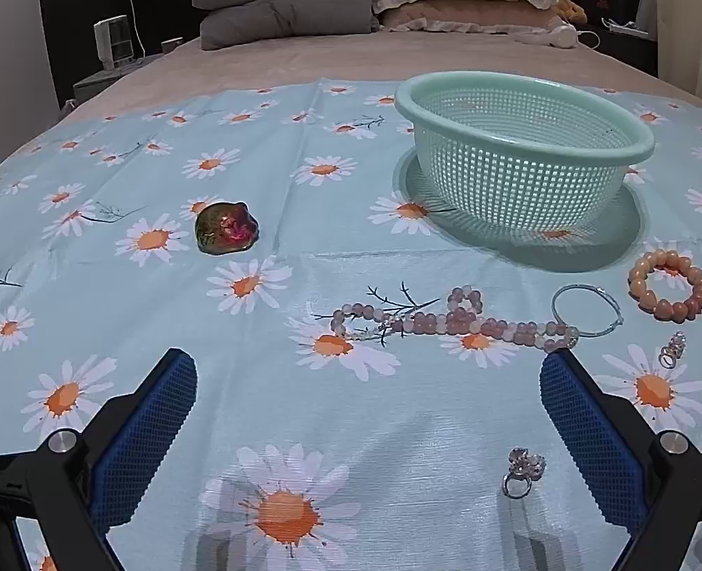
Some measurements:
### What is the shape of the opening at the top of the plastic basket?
The opening at the top of the basket is round.

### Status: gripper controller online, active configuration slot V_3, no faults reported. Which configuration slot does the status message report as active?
V_3

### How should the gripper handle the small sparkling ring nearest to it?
It should grasp the ring gently by its band, avoiding pressure on the sparkling ornament.

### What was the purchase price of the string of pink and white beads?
The photo cannot show that.

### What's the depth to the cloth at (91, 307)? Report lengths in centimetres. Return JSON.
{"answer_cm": 24.2}

